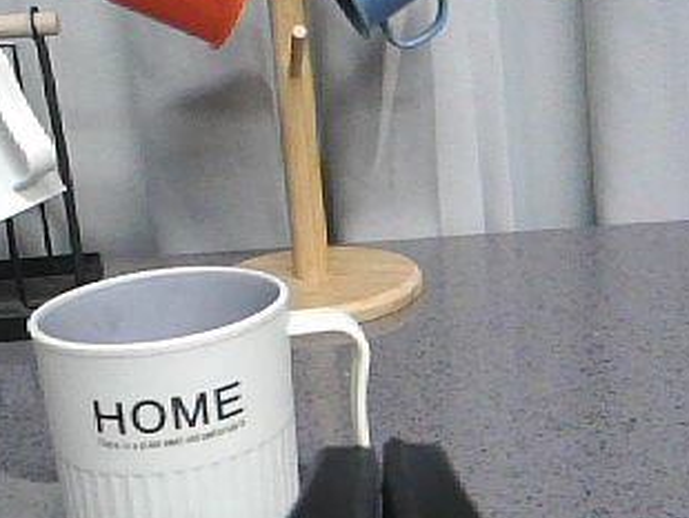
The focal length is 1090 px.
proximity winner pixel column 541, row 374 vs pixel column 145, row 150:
pixel column 541, row 374
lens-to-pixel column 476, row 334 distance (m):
0.58
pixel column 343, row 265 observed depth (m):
0.69
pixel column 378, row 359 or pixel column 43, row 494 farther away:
pixel column 378, row 359
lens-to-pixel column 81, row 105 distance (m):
0.79
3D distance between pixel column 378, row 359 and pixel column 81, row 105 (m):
0.34
